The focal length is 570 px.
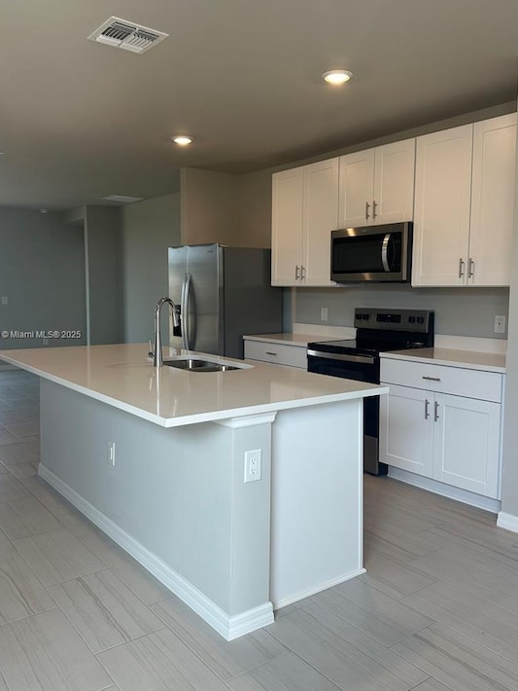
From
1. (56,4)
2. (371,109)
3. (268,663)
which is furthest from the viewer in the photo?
(371,109)

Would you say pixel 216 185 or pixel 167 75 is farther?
pixel 216 185

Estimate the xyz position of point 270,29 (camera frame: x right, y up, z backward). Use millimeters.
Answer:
(54, 1452, -2619)

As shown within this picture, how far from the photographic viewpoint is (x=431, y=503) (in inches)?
138

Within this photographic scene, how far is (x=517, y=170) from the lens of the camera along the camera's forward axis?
2.98 m

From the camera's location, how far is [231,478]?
6.88 ft

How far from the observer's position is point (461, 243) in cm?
356

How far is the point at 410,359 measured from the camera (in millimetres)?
3669

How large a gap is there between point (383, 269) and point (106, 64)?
2171 millimetres

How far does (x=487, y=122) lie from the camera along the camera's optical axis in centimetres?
335

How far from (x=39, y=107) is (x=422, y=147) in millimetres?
2553

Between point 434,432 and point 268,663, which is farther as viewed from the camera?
point 434,432

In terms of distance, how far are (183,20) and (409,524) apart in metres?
2.78

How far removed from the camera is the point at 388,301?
452 cm

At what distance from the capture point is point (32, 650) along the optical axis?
2.08 metres

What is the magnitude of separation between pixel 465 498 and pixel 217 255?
2.73 m

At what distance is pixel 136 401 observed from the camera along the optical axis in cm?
216

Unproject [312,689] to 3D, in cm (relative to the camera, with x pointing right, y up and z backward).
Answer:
(17, -111, -187)

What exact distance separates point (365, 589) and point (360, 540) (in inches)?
8.3

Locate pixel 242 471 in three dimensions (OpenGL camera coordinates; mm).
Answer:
(-60, -460, -2111)

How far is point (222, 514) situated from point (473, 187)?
8.24 feet

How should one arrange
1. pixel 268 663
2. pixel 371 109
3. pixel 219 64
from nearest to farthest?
pixel 268 663 < pixel 219 64 < pixel 371 109

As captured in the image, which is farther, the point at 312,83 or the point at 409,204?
the point at 409,204
